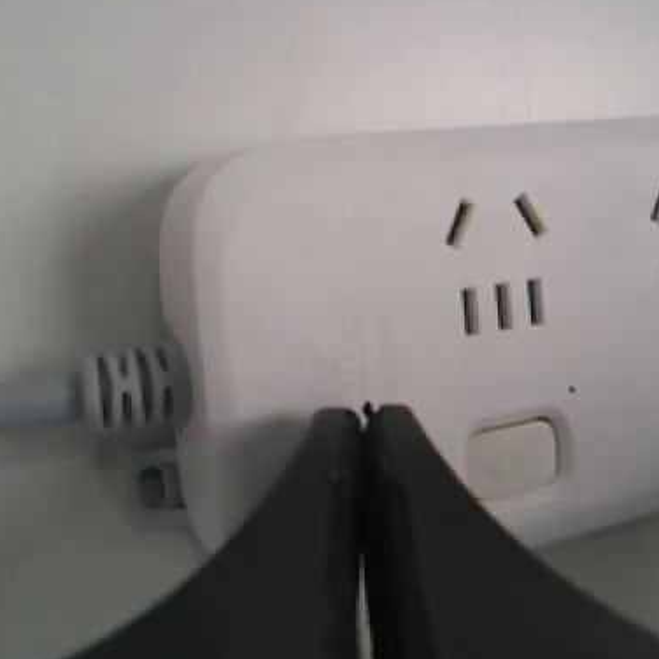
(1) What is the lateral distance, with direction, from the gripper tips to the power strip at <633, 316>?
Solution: 4.8 cm right
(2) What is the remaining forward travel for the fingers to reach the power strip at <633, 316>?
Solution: 3.9 cm
